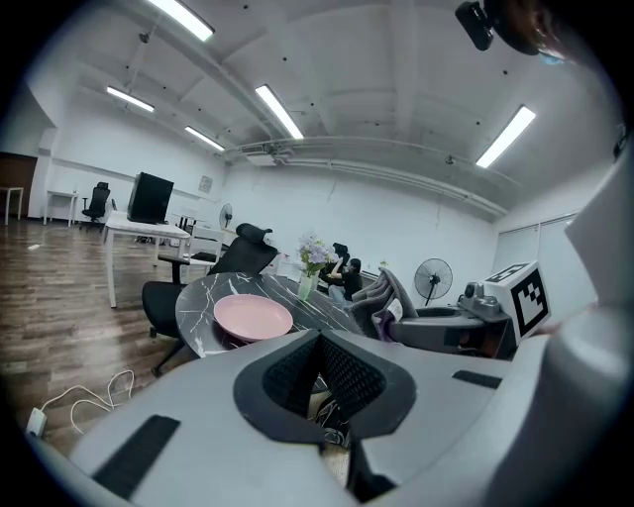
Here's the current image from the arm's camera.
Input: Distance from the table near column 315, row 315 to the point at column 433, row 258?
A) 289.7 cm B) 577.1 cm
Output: A)
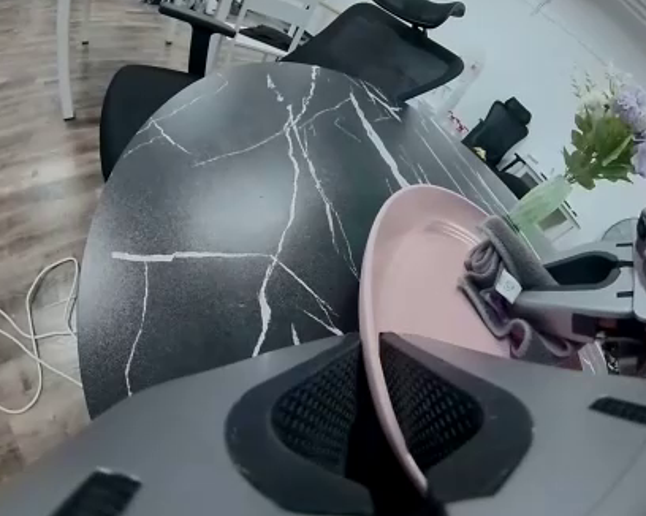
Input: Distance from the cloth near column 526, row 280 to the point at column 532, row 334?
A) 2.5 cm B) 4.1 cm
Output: B)
